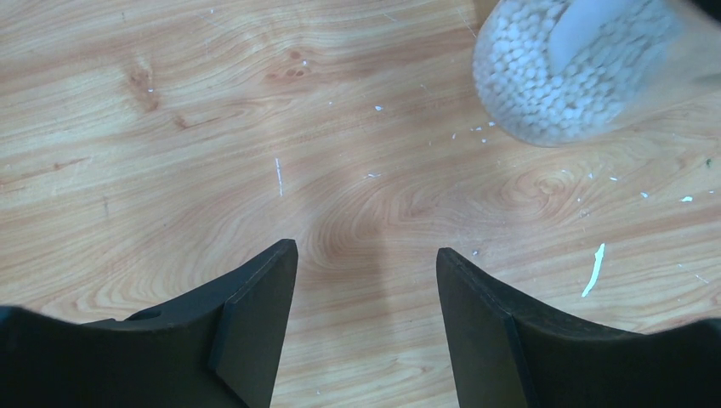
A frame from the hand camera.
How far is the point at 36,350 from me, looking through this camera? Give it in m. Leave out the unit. 0.039
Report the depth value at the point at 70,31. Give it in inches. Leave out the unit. 8.5
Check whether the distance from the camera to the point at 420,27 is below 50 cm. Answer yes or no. Yes.
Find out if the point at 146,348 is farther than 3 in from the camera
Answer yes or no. No.
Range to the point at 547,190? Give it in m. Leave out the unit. 0.218
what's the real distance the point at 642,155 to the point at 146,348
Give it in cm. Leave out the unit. 26.4
